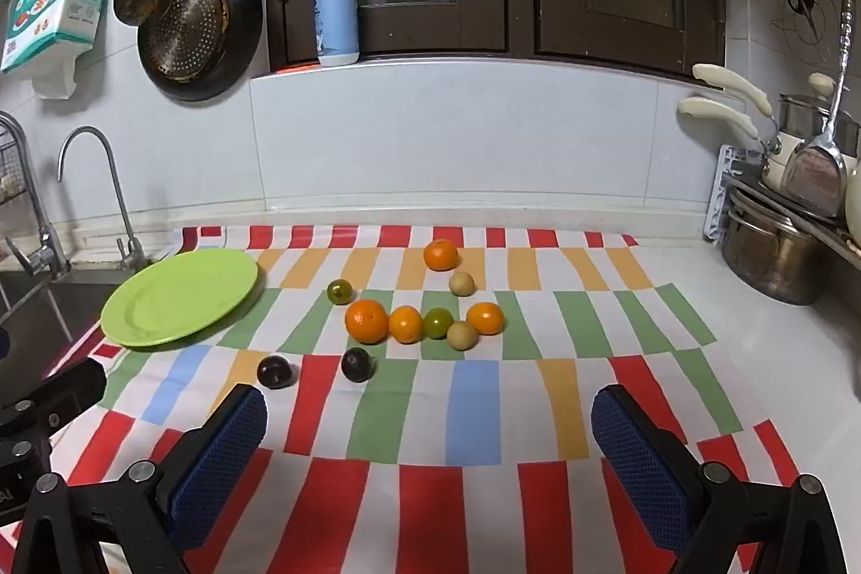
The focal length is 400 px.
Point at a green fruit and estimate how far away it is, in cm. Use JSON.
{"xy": [439, 319], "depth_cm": 36.4}
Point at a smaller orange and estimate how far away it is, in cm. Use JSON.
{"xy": [364, 319], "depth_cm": 35.3}
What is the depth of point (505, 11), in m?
0.49
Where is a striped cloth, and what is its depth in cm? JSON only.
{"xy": [442, 507], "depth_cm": 21.7}
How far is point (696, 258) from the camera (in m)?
0.50
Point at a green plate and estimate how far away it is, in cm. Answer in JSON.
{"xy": [185, 292], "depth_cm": 44.1}
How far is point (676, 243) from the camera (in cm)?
54.0
